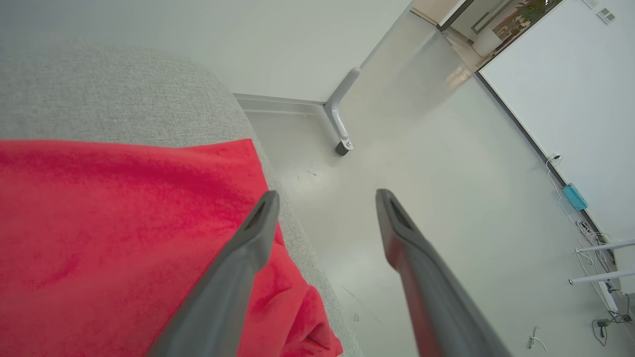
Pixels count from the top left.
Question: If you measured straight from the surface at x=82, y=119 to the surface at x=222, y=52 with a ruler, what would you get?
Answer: Around 45.1 cm

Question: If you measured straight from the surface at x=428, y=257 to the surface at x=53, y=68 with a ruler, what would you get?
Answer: Around 28.4 cm

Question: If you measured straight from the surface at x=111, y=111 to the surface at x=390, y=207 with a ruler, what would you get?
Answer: Around 21.9 cm

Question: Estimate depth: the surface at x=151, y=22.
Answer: Around 43.9 cm

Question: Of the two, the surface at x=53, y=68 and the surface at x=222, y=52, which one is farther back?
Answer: The surface at x=222, y=52

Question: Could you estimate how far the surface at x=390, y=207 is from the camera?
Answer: Around 9.4 cm

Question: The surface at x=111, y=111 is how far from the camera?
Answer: Around 18.7 cm

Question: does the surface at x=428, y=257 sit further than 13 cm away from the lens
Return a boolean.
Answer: False

